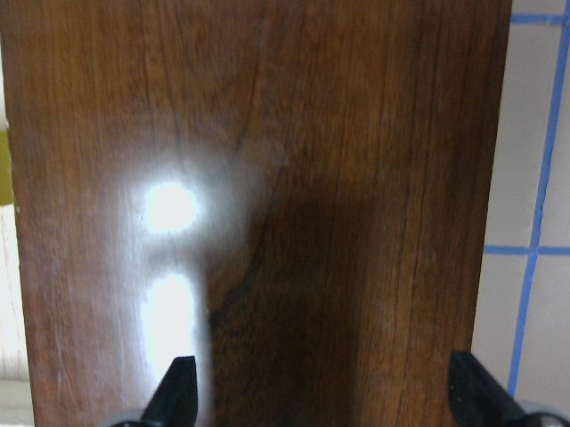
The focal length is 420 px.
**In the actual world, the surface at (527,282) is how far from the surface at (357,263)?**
~340 mm

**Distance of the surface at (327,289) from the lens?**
234 mm or so.

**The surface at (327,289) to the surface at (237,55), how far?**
Around 132 mm.

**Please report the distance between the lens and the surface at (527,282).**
Roughly 474 mm from the viewpoint.

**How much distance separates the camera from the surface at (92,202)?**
Estimated at 222 mm.

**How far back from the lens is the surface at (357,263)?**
I'd estimate 230 mm.

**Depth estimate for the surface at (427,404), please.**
I'd estimate 253 mm.

